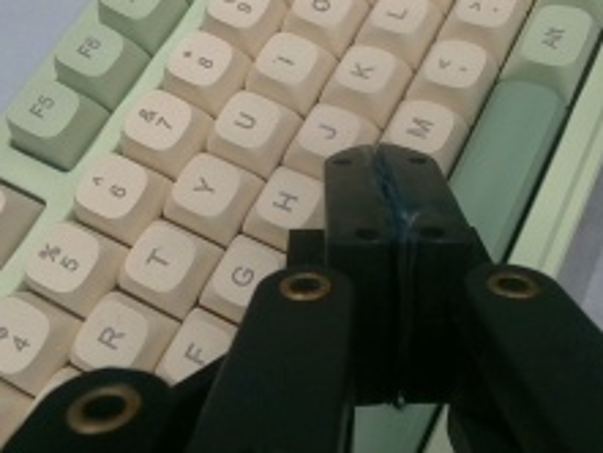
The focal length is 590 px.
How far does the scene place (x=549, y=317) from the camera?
7.0 cm

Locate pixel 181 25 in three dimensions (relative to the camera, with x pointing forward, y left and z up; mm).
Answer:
(160, 31, 53)

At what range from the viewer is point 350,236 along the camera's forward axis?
0.280ft

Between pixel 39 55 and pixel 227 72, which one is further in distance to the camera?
pixel 39 55

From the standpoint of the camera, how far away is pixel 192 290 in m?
0.129

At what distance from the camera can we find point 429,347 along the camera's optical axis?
86 mm

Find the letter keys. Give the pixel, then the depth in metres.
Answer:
(206,192), 0.135 metres

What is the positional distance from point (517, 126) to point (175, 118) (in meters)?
0.078

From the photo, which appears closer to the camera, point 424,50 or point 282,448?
point 282,448

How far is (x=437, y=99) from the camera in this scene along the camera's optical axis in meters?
0.137

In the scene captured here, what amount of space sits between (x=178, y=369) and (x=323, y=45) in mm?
85

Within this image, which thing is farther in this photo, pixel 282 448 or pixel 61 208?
pixel 61 208

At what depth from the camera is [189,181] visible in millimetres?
136

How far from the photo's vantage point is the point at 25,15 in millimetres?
220

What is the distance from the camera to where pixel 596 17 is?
141 mm

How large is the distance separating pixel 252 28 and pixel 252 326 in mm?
100

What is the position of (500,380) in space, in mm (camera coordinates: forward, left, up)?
(66, -23, -18)

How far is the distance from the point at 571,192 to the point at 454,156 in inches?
1.07
